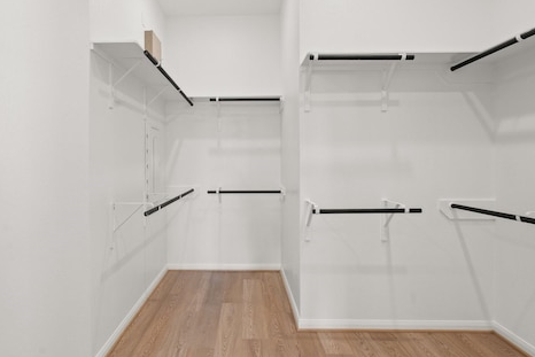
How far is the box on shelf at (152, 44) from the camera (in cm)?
258.0
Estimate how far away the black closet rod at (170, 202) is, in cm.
230.5
